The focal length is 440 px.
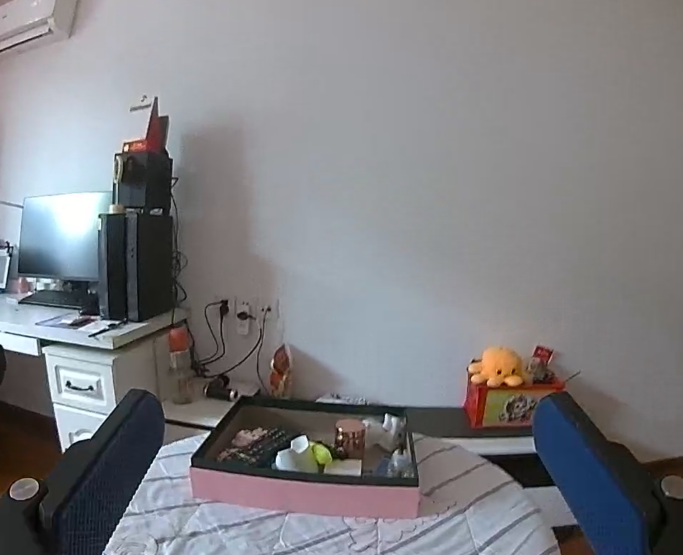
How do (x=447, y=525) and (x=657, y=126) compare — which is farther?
(x=657, y=126)

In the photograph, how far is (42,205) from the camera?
5.149ft

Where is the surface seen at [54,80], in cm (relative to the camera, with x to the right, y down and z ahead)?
(-143.1, -97.1, 170.9)

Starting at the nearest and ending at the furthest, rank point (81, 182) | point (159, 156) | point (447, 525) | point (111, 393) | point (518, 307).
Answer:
point (447, 525)
point (111, 393)
point (159, 156)
point (518, 307)
point (81, 182)

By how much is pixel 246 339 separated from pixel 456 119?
45.27 inches

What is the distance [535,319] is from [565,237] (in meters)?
0.335

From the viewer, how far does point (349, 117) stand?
158.6cm

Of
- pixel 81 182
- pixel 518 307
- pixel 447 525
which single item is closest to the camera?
pixel 447 525

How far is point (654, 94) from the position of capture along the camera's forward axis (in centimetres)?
145.6

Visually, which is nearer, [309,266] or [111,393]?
[111,393]

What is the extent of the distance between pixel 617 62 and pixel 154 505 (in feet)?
6.901

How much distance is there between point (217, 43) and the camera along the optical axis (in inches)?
63.73

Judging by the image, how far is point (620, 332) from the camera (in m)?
1.535

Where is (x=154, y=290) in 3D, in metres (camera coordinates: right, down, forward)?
(-0.658, 0.047, 1.462)

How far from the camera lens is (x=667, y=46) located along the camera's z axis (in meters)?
1.426

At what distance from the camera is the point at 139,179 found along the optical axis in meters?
1.386

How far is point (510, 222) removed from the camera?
5.099 ft

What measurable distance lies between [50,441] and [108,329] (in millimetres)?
1072

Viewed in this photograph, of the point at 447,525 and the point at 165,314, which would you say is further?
the point at 165,314

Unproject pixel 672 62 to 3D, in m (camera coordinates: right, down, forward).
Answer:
(1.520, -0.979, 1.430)

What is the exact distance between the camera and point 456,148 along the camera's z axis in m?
1.557

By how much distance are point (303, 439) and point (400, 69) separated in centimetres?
144.4

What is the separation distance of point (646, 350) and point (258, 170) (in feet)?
5.732
